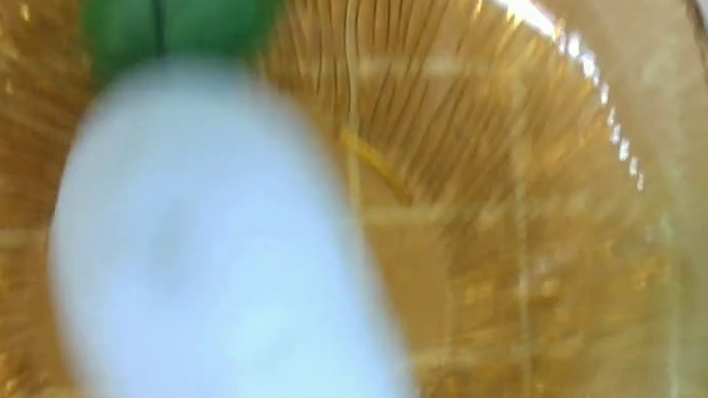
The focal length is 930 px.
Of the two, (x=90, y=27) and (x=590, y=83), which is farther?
(x=590, y=83)

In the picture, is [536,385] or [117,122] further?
[536,385]

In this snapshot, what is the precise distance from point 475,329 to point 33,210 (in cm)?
11.7

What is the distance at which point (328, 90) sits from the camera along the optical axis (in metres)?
0.230

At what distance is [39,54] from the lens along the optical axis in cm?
20.2

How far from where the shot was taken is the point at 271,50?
0.223 metres

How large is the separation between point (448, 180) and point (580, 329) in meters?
0.056

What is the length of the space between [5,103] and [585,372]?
16.4cm

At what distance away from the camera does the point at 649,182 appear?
0.826 ft

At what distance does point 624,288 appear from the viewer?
0.841 ft

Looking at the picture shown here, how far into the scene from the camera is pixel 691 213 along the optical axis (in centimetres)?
25.2

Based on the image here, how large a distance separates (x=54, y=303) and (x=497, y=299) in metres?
0.115

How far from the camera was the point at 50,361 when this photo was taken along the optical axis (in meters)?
0.210

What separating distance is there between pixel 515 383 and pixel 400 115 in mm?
79

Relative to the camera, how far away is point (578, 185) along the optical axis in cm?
25.2

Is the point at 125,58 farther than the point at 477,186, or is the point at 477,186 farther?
the point at 477,186

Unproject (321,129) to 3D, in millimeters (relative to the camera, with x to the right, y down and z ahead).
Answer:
(-8, -17, 232)

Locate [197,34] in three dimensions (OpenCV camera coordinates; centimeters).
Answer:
(-3.5, -3.7, 20.9)

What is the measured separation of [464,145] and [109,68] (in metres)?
0.091

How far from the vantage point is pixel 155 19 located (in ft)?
0.675

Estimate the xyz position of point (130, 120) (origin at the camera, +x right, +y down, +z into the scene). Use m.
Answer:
(-0.047, -0.016, 0.194)
